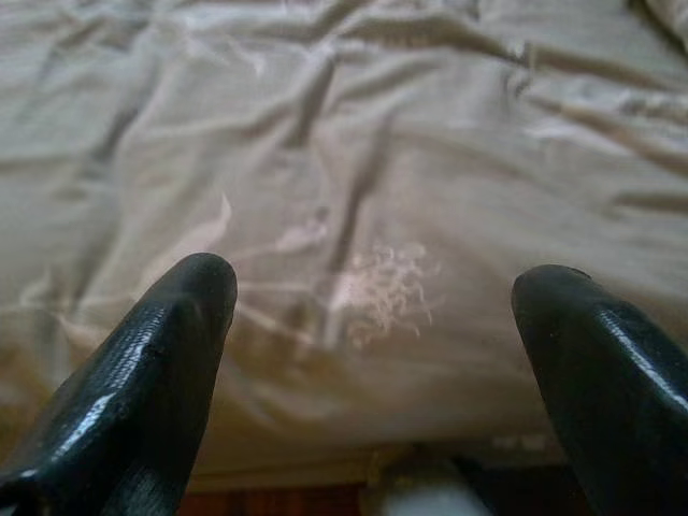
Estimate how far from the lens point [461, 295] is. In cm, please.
22.7 centimeters
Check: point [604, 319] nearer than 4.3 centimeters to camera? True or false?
false
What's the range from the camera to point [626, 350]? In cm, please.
6.4 centimeters
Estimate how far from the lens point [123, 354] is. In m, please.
0.062 meters
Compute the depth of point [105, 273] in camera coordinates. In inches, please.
9.2 inches
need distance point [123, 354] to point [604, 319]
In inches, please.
3.0 inches
